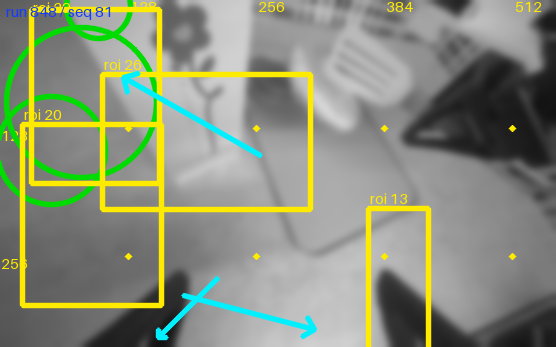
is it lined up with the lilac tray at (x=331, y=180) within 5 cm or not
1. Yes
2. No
2.
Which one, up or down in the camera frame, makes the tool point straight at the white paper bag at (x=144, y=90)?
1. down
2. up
2.
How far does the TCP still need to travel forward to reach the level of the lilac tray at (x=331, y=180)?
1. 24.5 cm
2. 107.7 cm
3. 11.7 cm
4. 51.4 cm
1.
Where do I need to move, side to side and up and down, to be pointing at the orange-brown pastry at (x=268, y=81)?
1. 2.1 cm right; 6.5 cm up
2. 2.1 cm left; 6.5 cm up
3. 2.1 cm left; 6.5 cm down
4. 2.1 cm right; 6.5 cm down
2.
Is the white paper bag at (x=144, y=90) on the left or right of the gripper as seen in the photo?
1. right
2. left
2.
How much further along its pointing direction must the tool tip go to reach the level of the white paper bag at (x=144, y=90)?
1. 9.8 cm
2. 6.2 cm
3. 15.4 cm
1.
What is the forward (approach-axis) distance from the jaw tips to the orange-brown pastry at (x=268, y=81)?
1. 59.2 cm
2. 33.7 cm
2.
